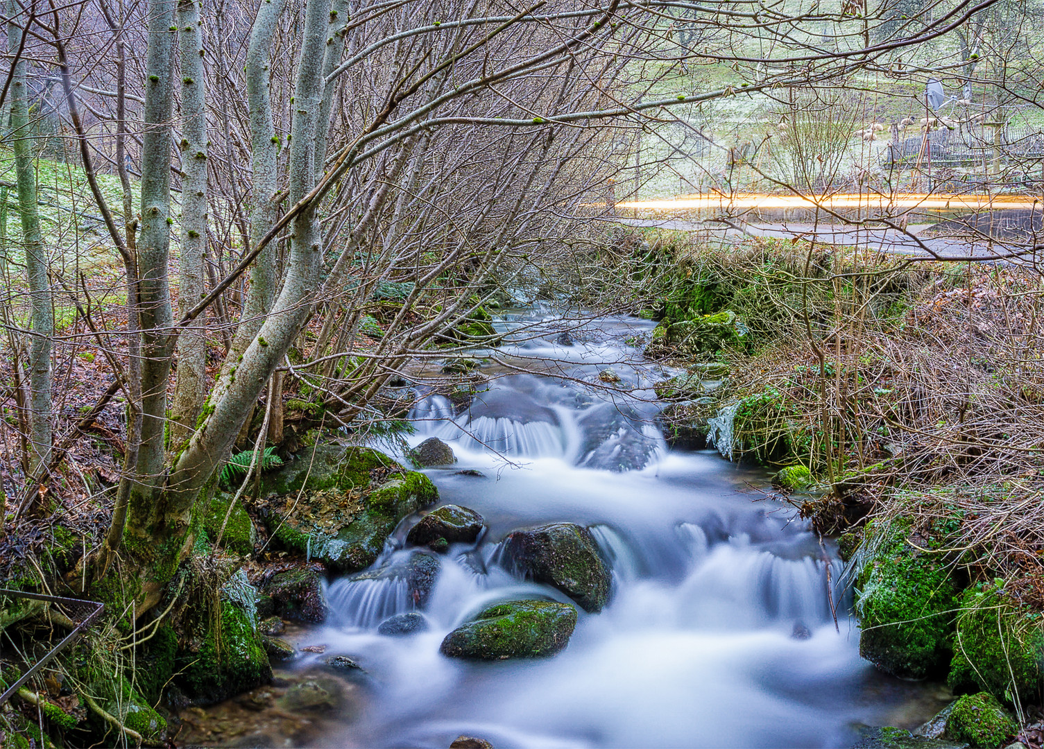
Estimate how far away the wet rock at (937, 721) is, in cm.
468.0
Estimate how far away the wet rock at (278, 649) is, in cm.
552.0
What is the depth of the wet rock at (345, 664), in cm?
560.9
